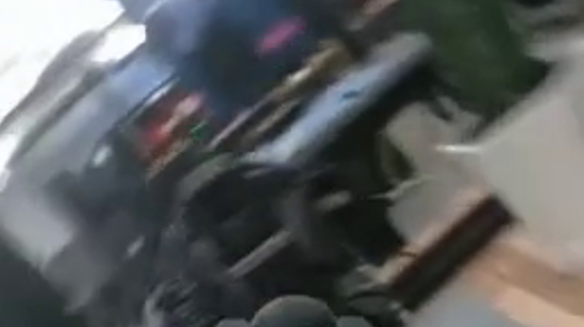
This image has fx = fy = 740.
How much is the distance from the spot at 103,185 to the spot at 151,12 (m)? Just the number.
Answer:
2.96
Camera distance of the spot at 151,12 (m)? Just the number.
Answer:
1.43
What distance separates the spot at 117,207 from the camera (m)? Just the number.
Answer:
4.29
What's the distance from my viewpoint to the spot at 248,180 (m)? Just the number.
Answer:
0.62
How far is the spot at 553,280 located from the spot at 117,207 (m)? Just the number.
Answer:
3.87
